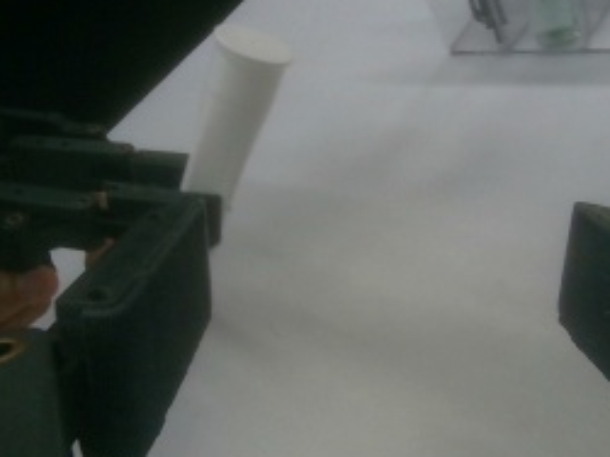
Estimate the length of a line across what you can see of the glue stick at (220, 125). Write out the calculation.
Real size ≈ 6.1 cm
Edges: (194, 189), (258, 32)
Size in pixels = √((258 - 194)² + (189 - 32)²) = 170 px
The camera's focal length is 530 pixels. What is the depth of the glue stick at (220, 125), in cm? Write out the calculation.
Distance from the camera = focal length × real size / size in pixels = 530 × 6.1 / 170 = 19.0 cm
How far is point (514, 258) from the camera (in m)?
0.208
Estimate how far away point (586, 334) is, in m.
0.094
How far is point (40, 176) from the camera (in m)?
0.218
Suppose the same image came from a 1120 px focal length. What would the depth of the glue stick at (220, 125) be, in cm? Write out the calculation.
Distance from the camera = focal length × real size / size in pixels = 1120 × 6.1 / 170 = 40.2 cm
